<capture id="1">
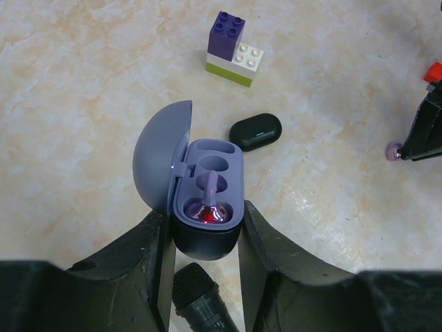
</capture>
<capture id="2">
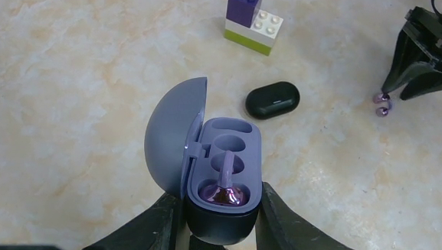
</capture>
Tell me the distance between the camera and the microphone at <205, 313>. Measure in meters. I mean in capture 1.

~0.297 metres

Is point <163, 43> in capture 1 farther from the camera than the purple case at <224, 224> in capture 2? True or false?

True

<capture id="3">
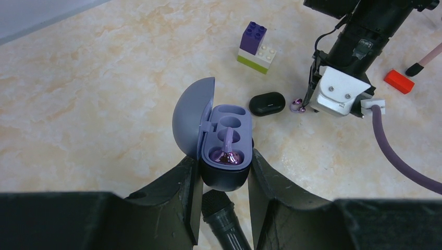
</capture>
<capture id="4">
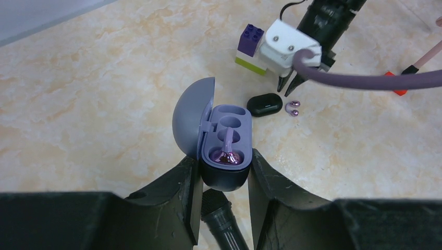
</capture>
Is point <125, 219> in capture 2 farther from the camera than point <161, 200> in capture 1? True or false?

True

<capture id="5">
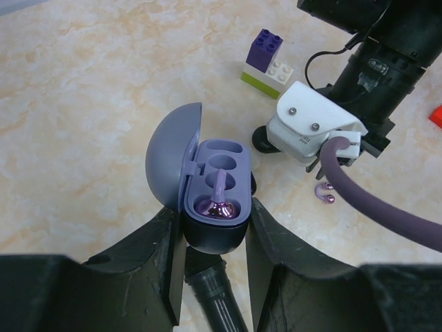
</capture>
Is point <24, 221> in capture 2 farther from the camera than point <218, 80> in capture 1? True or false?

False

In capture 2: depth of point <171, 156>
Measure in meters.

~0.122 metres

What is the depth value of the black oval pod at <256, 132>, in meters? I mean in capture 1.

~0.377 metres

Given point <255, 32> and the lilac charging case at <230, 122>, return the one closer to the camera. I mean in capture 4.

The lilac charging case at <230, 122>

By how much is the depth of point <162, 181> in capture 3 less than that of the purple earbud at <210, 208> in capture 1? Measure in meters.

0.029 metres

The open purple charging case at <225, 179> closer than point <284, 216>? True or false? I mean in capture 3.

False

